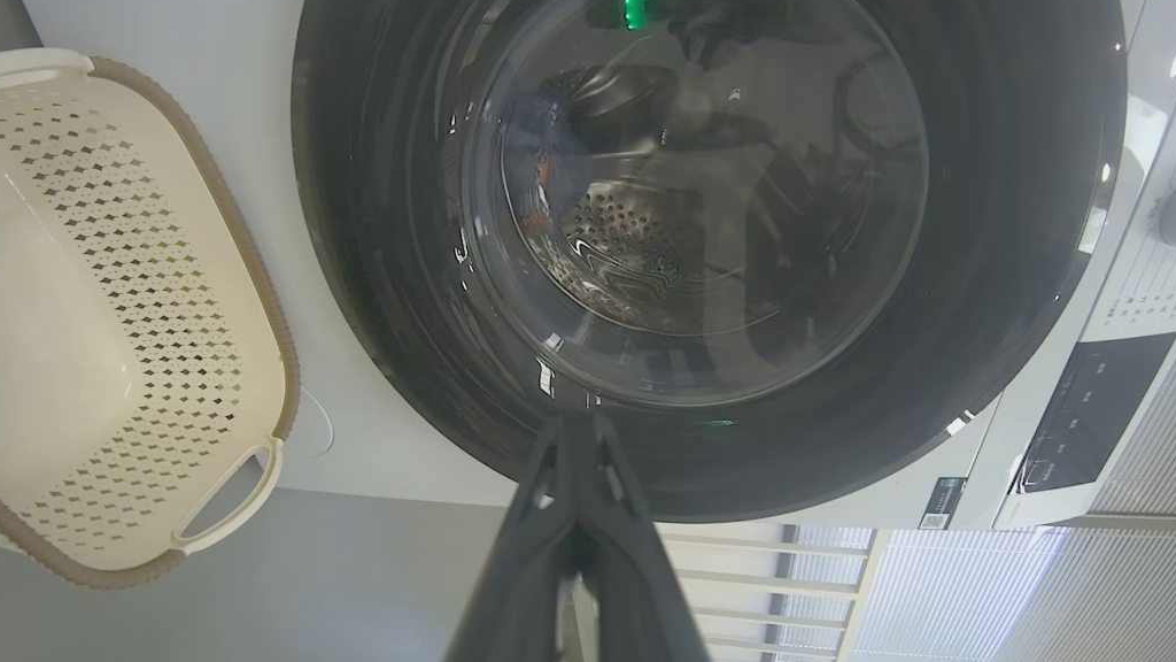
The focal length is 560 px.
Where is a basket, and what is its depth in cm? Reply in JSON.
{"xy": [79, 362], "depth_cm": 41.1}
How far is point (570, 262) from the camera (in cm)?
40.2
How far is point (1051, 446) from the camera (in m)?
0.41
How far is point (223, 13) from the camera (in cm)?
32.6
